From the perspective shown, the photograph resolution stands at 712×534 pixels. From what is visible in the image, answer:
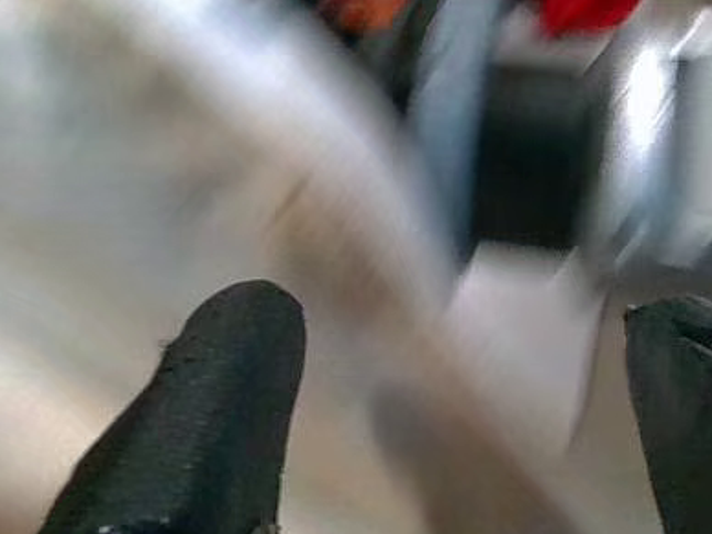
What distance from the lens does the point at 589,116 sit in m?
0.14

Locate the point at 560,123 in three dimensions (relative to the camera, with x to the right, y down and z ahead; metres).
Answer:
(0.039, -0.028, 0.142)

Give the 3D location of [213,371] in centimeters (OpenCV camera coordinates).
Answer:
(-1.4, 1.0, 7.5)

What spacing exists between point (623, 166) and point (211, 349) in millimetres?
86

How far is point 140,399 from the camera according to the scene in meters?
0.07

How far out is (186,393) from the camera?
72 mm

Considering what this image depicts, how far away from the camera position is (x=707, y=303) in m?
0.09

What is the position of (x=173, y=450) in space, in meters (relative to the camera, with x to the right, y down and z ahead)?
(-0.016, 0.016, 0.065)

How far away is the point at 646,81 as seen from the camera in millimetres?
140

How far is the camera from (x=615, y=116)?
13.8 cm

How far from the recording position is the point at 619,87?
14.1 centimetres

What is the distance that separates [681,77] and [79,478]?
0.13 metres

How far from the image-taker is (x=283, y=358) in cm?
9.1

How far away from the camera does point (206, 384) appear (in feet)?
0.24
